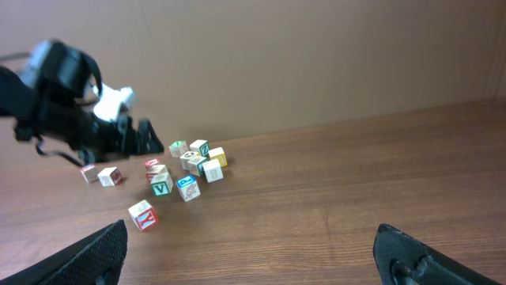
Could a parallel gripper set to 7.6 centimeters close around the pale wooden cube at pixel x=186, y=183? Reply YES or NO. YES
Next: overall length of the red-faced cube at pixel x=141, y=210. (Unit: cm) approximately 4 centimeters
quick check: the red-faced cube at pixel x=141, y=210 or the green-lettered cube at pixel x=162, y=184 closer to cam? the red-faced cube
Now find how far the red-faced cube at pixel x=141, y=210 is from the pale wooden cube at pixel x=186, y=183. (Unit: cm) approximately 8 centimeters
